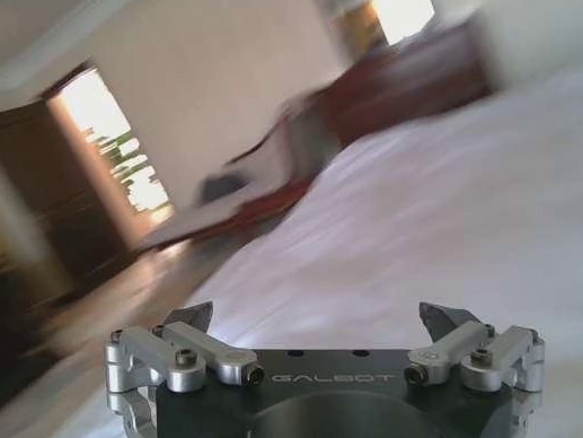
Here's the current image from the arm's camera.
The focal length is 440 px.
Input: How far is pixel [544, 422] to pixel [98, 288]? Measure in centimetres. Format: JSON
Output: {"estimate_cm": 480.0}
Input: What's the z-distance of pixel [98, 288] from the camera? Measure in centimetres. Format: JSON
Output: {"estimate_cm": 456.3}
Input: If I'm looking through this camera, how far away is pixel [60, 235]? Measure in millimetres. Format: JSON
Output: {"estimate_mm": 4467}
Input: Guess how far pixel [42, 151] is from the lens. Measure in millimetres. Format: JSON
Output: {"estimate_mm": 4504}
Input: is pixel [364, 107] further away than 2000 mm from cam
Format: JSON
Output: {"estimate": true}
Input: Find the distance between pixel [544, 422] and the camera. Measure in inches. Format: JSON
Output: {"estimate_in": 12.2}
